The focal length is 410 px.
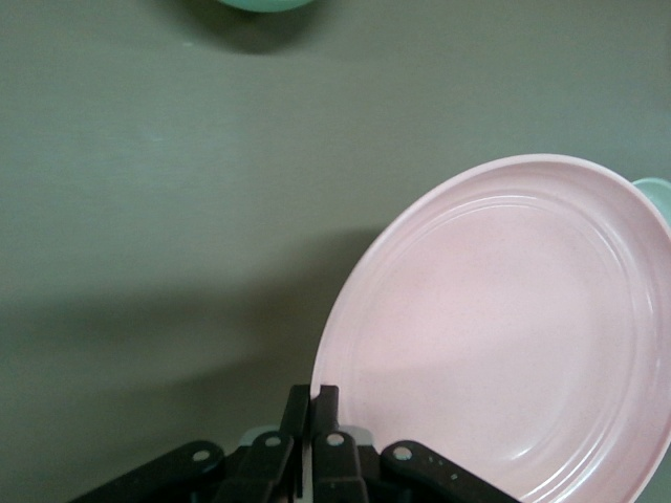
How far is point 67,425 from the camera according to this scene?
9.14 inches

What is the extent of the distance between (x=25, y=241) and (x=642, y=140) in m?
0.536

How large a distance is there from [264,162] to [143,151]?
2.86 inches

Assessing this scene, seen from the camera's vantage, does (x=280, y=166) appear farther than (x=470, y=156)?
No

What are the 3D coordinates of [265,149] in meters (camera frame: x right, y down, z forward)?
(-0.048, -0.070, 0.266)

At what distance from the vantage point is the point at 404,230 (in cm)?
14.3

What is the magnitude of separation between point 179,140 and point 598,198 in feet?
0.730

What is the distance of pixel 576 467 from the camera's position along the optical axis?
197mm

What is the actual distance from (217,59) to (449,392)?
232mm

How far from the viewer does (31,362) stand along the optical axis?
0.732ft

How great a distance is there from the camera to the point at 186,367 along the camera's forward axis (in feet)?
0.840

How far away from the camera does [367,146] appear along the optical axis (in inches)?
11.62

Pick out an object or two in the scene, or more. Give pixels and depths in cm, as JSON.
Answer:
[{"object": "pink plate", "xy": [514, 326], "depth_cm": 18.4}]

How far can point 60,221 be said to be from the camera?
0.224 m

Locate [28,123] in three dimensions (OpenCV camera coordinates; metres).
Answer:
(-0.166, -0.071, 0.216)

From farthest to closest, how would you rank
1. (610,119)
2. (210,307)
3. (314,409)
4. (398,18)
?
(610,119) → (398,18) → (210,307) → (314,409)

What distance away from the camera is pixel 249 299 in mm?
269

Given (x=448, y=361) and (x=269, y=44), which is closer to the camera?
(x=448, y=361)
